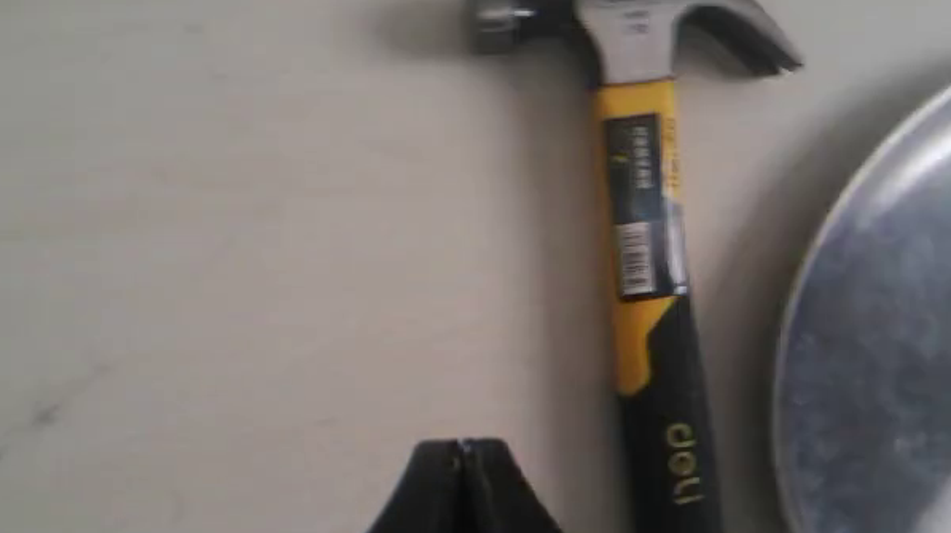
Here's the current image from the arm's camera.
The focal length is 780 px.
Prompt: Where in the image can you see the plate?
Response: (888, 422)

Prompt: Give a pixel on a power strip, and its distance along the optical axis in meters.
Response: This photo doesn't show any power strip.

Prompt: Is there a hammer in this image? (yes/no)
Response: yes

